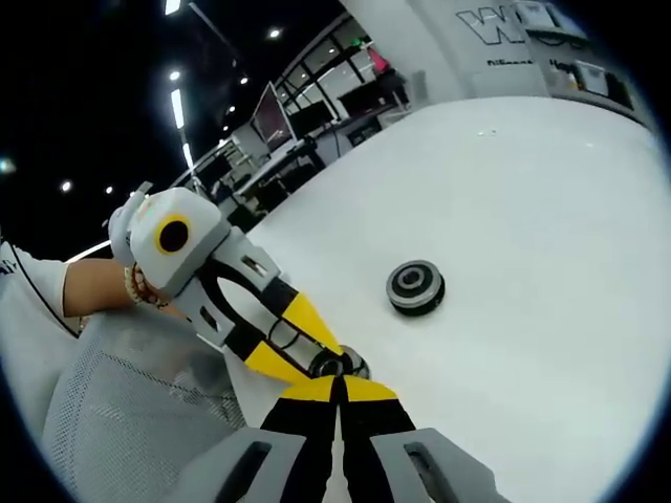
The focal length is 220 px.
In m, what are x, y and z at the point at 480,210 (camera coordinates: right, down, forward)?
(0.147, -0.057, 0.191)

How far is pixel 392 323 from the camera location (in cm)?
16.0

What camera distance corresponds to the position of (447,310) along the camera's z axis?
14.2cm

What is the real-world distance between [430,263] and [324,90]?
4465mm

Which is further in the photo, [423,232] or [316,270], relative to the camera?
[316,270]

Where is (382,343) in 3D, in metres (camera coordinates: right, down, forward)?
(0.032, 0.057, 0.152)

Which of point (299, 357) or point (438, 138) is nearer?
point (299, 357)

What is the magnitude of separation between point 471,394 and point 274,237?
408 mm

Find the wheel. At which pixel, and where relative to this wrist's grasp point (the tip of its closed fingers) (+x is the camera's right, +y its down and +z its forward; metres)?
[341, 364], offset (-0.002, 0.002, 0.007)

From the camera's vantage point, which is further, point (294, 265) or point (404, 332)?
point (294, 265)

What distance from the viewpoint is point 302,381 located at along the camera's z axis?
0.124 m

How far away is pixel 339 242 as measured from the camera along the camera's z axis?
283 millimetres

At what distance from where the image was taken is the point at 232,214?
339.3 cm

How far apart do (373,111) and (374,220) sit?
216.9 cm

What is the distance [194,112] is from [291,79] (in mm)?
2084

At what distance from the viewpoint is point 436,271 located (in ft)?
0.484

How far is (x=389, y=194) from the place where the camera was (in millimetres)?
310

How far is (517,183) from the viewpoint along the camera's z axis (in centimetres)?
18.4
